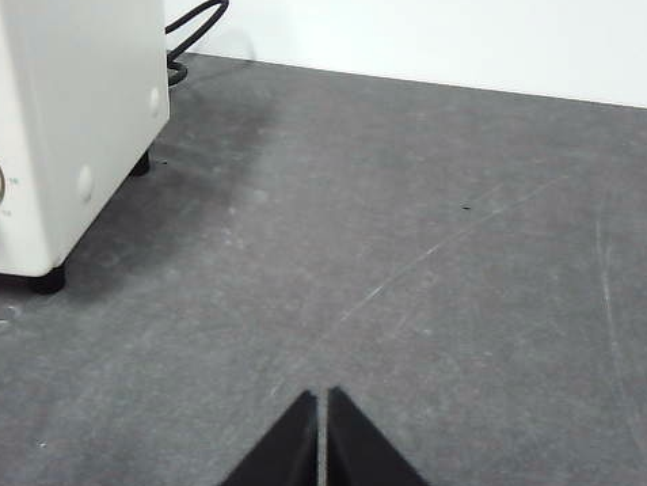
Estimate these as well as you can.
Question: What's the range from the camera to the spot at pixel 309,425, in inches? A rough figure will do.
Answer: The spot at pixel 309,425 lies at roughly 4 in from the camera.

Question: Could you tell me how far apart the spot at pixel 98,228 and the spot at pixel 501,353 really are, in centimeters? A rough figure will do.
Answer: A straight line from the spot at pixel 98,228 to the spot at pixel 501,353 would be 25 cm long.

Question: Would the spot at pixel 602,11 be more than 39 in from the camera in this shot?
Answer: No.

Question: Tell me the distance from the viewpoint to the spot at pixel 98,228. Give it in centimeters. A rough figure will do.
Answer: The z-distance from the camera to the spot at pixel 98,228 is 38 cm.

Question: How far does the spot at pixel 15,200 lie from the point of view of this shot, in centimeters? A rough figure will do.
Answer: Along the camera's viewing axis, the spot at pixel 15,200 is 27 cm out.

